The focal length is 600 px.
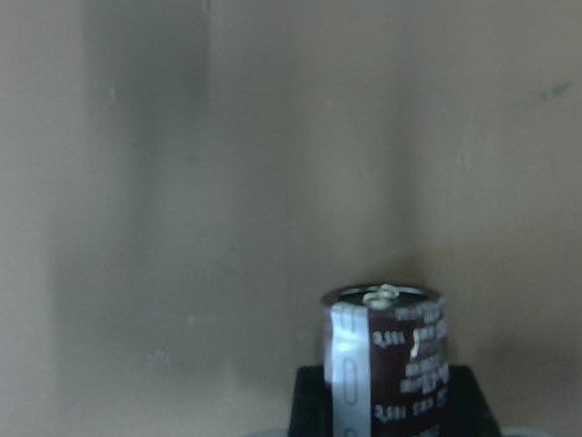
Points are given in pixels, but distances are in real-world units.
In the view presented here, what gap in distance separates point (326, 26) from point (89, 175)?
7.2 centimetres

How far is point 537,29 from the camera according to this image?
154mm

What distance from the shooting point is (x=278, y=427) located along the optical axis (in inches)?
6.46

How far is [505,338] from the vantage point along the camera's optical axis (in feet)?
0.534

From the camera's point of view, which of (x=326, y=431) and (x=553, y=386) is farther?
(x=553, y=386)

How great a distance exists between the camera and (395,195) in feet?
0.518

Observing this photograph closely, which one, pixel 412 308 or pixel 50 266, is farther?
pixel 50 266

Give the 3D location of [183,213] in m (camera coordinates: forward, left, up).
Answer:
(0.157, 0.028, 0.001)

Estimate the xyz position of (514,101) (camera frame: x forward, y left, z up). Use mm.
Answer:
(156, -60, 32)

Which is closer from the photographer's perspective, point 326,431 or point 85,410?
point 326,431

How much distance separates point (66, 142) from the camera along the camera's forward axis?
155 millimetres

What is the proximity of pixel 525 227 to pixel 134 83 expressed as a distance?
0.363 feet

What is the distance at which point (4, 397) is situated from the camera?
0.162 meters

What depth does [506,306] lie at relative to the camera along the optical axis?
162 millimetres

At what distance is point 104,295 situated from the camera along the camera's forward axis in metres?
0.159

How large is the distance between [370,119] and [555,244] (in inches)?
2.45

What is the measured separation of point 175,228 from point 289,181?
0.032 m

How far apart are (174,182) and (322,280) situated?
0.046 metres

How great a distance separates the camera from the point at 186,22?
152 millimetres

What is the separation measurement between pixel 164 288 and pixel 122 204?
0.024 meters

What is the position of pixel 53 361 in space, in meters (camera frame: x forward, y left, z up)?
(0.161, 0.061, -0.037)
